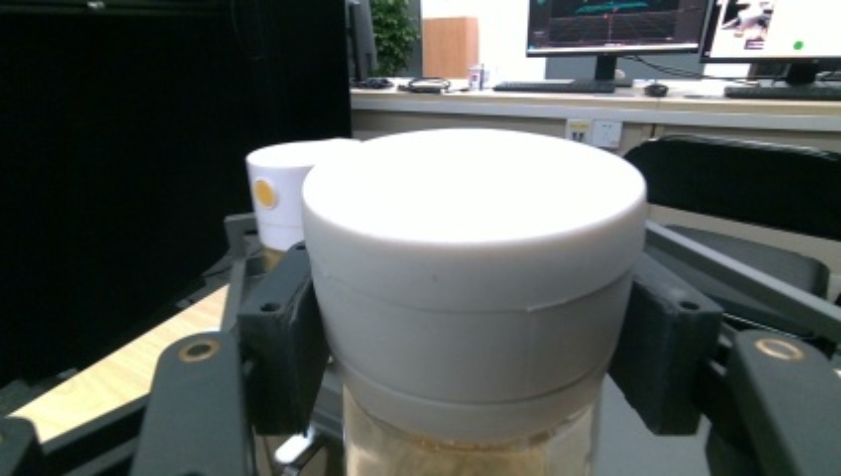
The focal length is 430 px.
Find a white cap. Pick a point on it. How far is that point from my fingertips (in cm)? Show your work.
Where the fingertips would meet: at (453, 263), depth ≈ 11.2 cm
White cap: at (477, 268), depth ≈ 5.8 cm
Ahead = object depth − fingertip depth = 5.8 − 11.2 = -5.4 cm
Right of the fingertips ≈ -0.1 cm
Down from the fingertips ≈ -0.2 cm
Total distance = √(ahead² + right² + down²) = √((-5.4)² + (-0.1)² + (-0.2)²) = 5.4 cm
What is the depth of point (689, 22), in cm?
148.5
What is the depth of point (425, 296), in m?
0.061
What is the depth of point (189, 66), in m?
1.361
